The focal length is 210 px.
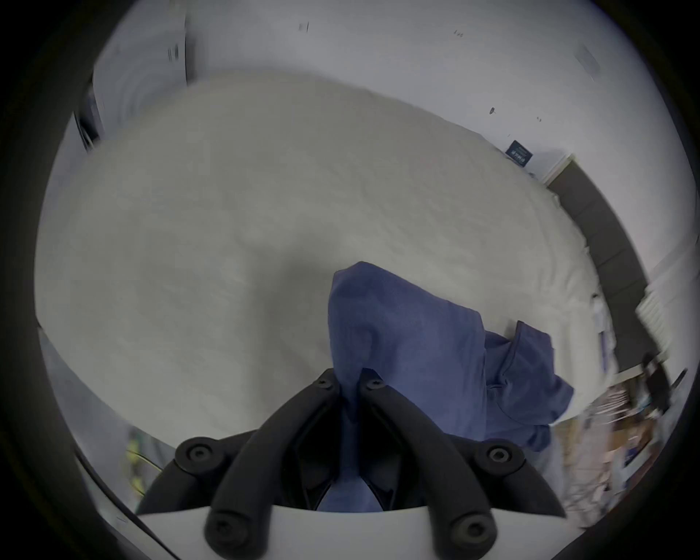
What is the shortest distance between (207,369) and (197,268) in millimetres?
99

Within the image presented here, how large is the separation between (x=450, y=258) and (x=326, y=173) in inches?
8.32

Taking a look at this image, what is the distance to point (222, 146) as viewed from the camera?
9.40 inches

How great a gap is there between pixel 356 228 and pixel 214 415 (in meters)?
0.25

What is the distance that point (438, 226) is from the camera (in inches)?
11.28

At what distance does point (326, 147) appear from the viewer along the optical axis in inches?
11.48

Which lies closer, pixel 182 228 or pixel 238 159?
pixel 182 228

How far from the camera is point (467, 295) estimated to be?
25.0 cm

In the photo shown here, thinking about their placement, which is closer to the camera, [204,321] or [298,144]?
[204,321]

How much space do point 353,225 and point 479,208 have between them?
296 millimetres

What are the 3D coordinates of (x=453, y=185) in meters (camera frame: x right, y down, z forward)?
(0.209, -0.193, 0.358)

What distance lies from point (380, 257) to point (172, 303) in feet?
0.75

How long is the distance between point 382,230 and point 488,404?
0.27 meters

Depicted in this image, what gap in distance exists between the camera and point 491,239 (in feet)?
1.06

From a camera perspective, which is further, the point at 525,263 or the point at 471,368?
the point at 525,263

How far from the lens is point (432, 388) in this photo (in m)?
0.17

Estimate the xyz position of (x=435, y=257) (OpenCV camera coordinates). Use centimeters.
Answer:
(11.3, -3.0, 25.9)

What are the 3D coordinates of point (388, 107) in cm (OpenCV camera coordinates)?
(11.4, -53.0, 48.1)

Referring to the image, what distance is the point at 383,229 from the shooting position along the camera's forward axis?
25.2 centimetres

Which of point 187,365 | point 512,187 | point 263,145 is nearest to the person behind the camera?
point 187,365

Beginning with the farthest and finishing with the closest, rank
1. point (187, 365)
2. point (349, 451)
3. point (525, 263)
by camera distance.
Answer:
point (525, 263), point (187, 365), point (349, 451)

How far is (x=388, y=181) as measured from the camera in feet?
0.97

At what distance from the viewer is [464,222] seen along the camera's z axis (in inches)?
12.36
